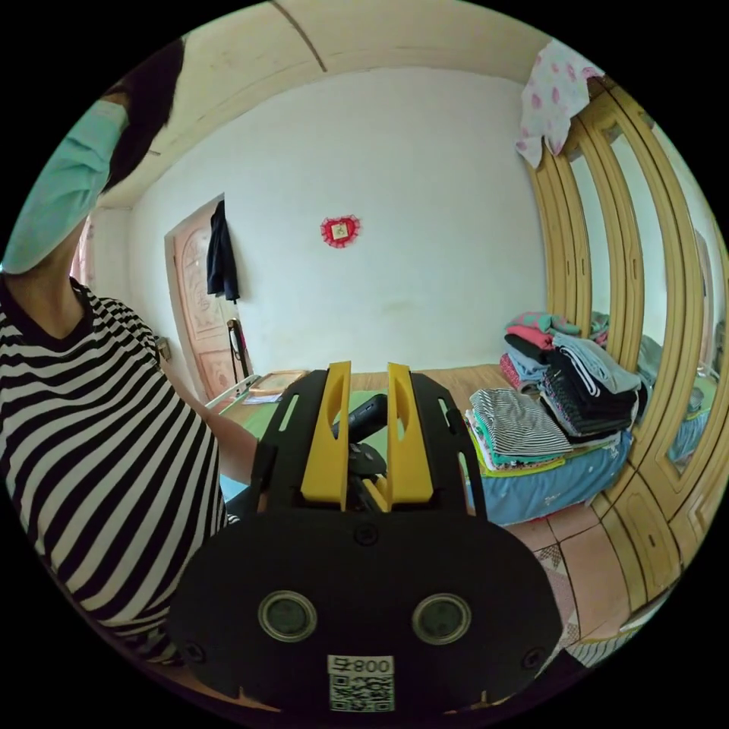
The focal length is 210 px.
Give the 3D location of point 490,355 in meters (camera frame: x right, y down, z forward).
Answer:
(1.431, -0.189, 2.218)

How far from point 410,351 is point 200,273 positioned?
3444 millimetres

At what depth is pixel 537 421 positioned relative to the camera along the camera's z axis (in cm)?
100.7

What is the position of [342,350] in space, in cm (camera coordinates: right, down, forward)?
(-29.0, -25.6, 249.0)

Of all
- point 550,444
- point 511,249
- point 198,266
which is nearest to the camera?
point 550,444

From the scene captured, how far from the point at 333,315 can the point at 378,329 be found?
1.785 ft

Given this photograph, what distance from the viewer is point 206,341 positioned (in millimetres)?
2938

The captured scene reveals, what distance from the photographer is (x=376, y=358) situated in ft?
8.030

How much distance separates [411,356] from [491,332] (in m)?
0.974

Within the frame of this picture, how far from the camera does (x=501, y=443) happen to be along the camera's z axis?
0.933 metres

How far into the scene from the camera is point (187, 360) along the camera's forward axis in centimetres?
295.8

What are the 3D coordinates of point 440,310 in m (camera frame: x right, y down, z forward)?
(0.796, -0.661, 2.171)

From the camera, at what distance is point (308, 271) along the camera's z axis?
2.258 metres

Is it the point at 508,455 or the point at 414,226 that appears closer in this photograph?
the point at 508,455

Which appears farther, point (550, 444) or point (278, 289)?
point (278, 289)

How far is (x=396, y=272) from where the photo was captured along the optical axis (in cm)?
212.0

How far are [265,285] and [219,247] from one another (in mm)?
940

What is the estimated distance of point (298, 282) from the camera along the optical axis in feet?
7.606

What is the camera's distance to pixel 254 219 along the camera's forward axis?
2095 mm

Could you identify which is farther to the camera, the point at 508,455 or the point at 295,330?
the point at 295,330

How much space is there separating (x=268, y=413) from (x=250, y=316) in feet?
5.024

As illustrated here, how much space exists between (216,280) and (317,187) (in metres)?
1.737

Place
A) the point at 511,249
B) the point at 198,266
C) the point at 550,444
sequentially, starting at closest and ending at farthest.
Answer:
the point at 550,444, the point at 511,249, the point at 198,266
